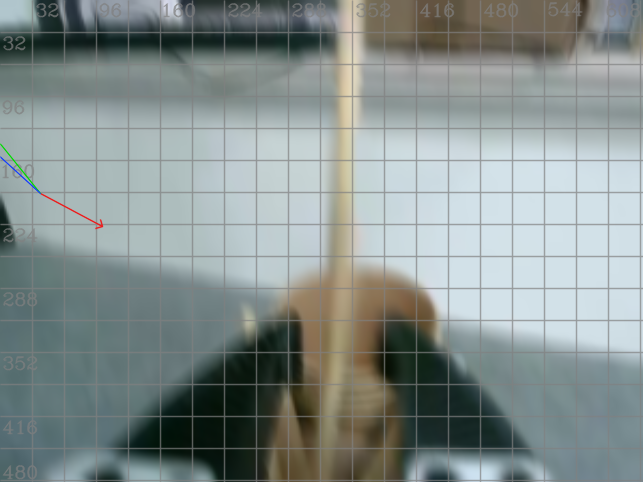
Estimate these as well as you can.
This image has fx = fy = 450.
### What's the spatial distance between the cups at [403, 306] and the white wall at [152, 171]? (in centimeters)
approximately 41.2 centimeters

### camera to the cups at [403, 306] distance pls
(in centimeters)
approximately 22.5 centimeters

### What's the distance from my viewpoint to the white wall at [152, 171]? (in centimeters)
approximately 53.4 centimeters

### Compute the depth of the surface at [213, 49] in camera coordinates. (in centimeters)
approximately 42.6 centimeters

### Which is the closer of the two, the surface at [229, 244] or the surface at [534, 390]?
the surface at [534, 390]

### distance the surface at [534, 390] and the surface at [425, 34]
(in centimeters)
approximately 31.0 centimeters

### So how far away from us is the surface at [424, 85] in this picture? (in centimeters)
approximately 37.5 centimeters

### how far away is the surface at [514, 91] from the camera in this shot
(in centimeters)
approximately 35.2 centimeters

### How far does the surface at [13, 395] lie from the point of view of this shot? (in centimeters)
approximately 38.3 centimeters

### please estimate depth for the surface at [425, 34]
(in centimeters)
approximately 36.9 centimeters

